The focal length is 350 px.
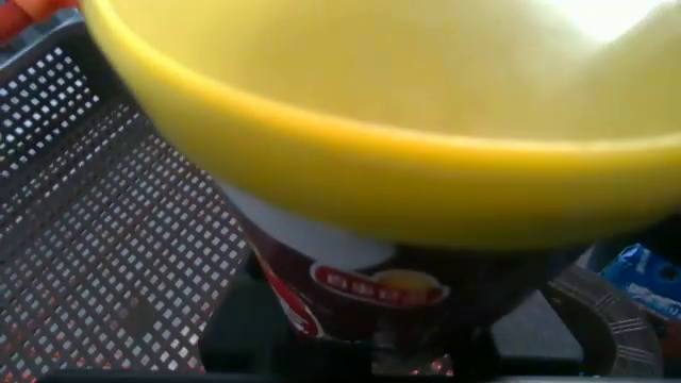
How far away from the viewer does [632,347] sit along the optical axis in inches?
6.12

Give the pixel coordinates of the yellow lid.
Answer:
(362, 138)

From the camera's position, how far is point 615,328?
161 mm

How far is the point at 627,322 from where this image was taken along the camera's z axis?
0.527ft
